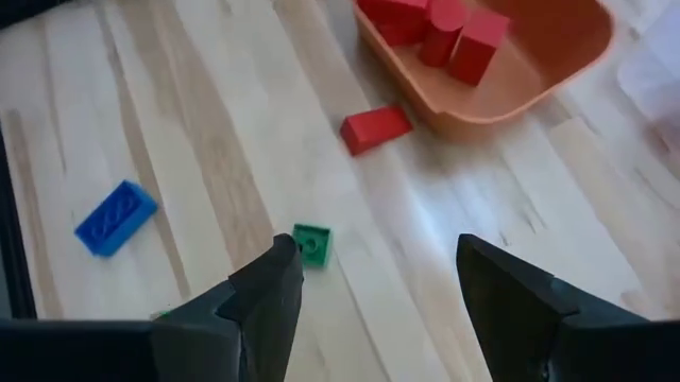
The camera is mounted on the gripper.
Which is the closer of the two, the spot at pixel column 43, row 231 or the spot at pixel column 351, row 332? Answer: The spot at pixel column 351, row 332, it seems.
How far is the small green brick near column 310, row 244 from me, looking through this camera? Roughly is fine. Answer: Roughly 0.30 m from the viewpoint.
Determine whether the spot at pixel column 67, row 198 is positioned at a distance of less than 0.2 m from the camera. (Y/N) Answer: N.
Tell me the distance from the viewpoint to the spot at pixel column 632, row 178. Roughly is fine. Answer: Maybe 0.30 m.
